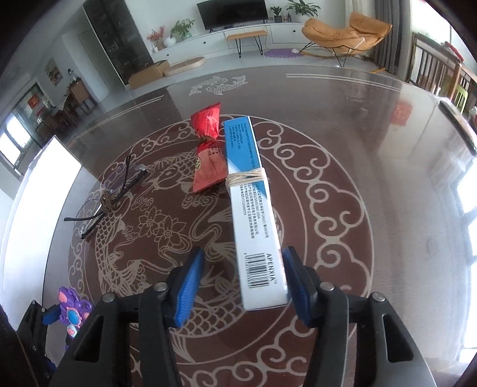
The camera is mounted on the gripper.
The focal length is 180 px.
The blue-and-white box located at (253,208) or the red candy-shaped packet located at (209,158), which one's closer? blue-and-white box
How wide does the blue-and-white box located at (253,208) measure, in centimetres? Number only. 2.2
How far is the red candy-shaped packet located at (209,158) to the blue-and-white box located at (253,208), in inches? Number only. 2.9
